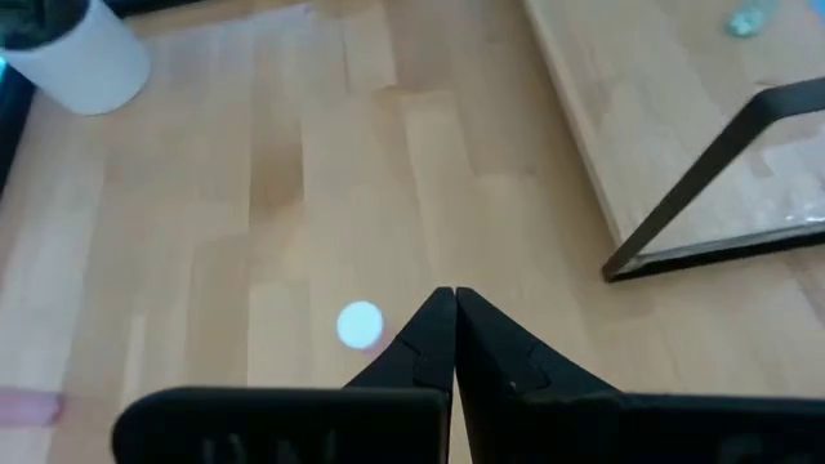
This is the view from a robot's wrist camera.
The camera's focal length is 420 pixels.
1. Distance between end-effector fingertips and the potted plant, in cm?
44.3 cm
